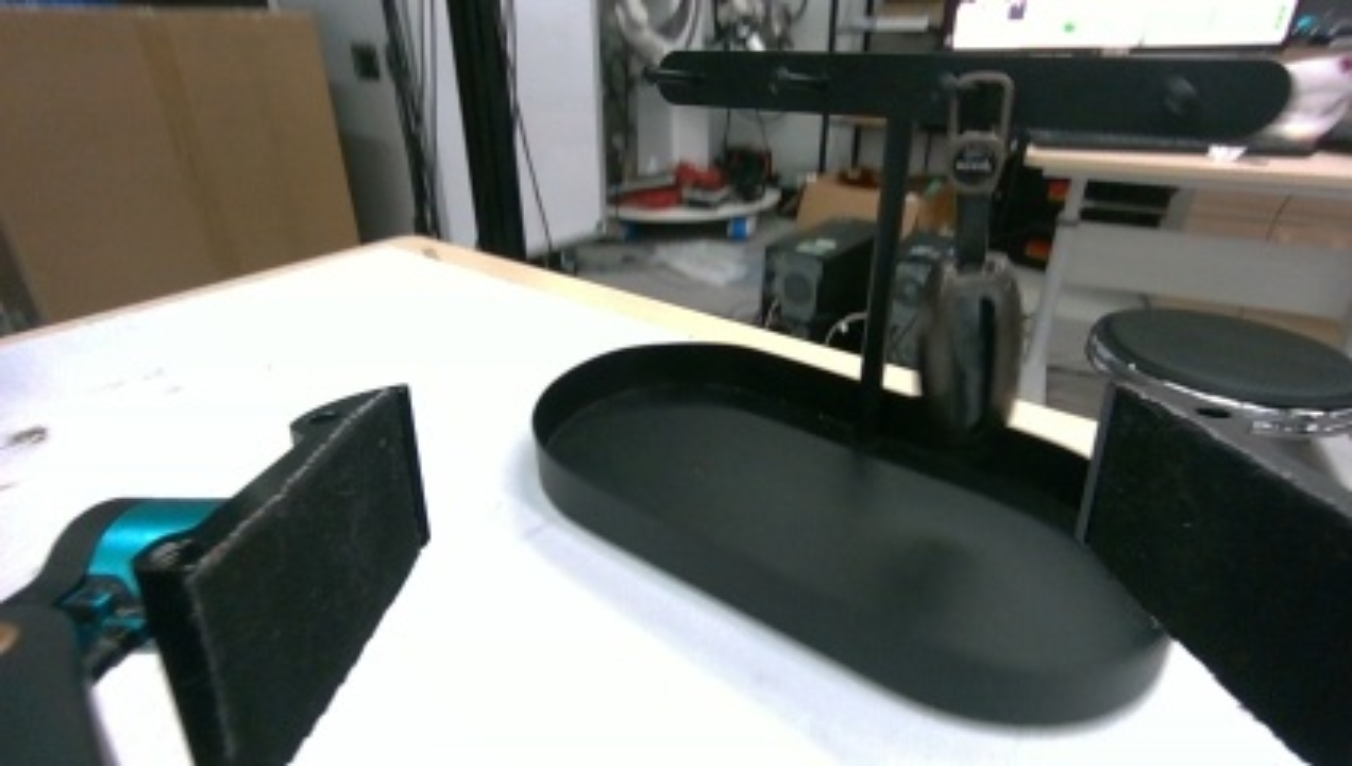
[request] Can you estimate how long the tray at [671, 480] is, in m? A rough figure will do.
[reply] Maybe 0.29 m.
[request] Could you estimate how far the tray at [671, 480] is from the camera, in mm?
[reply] Estimated at 350 mm.
